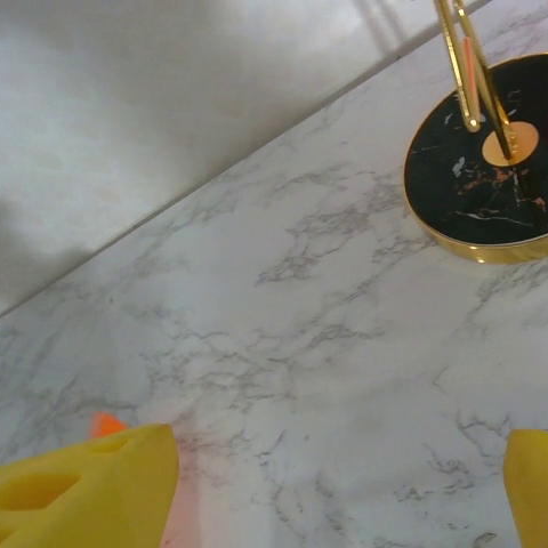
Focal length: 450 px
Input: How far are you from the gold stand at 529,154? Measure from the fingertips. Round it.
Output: ~0.25 m
